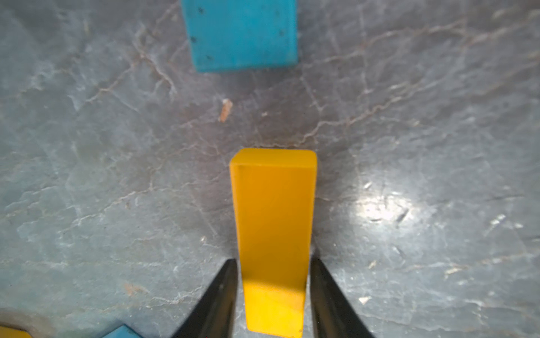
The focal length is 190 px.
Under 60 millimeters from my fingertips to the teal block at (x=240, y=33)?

no

